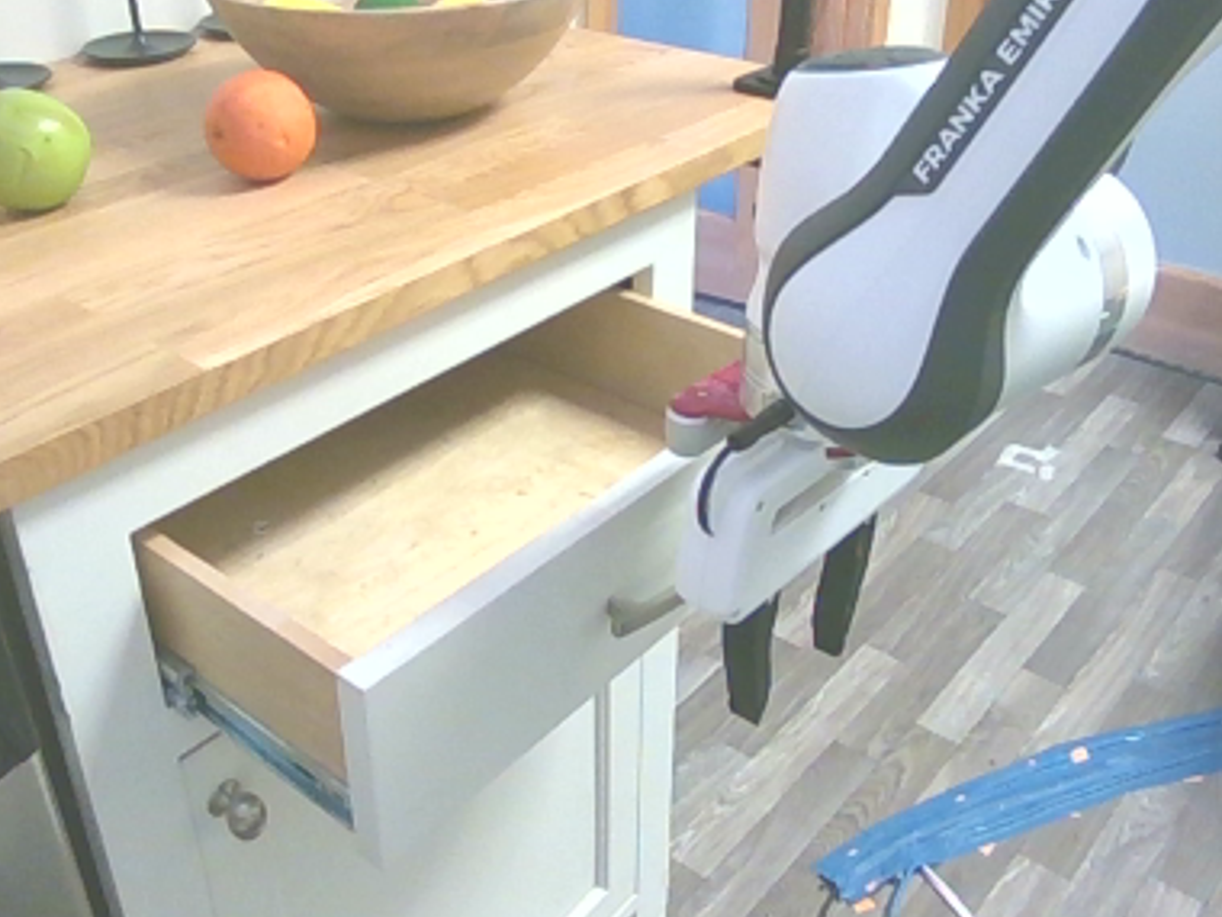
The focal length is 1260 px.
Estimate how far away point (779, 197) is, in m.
0.56
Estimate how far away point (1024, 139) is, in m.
0.40
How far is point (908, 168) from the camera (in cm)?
43.0
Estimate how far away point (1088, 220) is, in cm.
48.8
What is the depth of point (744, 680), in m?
0.66
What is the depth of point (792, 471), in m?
0.59
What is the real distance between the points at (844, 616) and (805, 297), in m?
0.31
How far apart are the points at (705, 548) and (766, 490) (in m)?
0.04
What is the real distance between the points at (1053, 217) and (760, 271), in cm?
19.8
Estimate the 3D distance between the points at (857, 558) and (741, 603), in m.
0.13
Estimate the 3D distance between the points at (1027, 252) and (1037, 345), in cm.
5.7
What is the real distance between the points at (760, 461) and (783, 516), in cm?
3.6
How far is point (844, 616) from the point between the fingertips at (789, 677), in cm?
4.7
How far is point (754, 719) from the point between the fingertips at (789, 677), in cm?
4.8
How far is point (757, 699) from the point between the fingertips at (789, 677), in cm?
5.5
